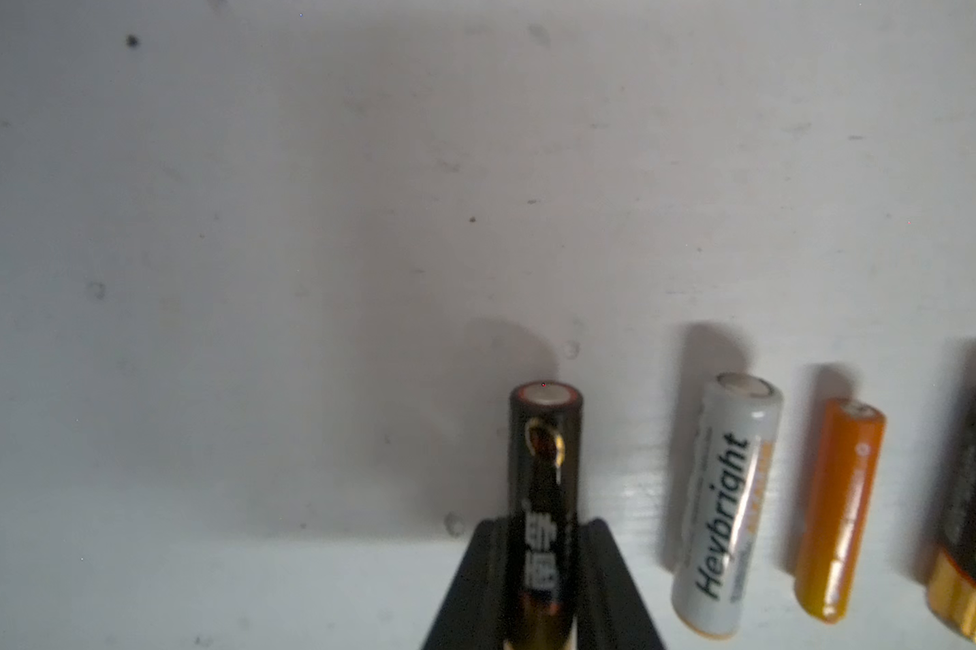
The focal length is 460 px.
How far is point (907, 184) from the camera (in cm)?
8.8
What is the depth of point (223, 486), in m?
0.097
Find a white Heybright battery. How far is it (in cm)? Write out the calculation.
Location: (725, 508)
Endpoints: (703, 634), (747, 374)
Apparent size = √((747 - 703)² + (634 - 374)²) = 264 px
Physical size ≈ 5.0 cm
Distance = focal length · physical size / apparent size = 460 · 5.0 / 264 = 8.7 cm
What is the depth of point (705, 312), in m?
0.092
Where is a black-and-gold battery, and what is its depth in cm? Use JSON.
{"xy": [543, 444], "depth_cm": 8.1}
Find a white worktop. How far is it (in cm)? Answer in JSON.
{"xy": [180, 232], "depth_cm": 8.7}
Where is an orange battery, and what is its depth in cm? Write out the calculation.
Location: (838, 508)
Endpoints: (815, 617), (858, 402)
Apparent size = √((858 - 815)² + (617 - 402)²) = 219 px
Physical size ≈ 4.5 cm
Distance = focal length · physical size / apparent size = 460 · 4.5 / 219 = 9.5 cm
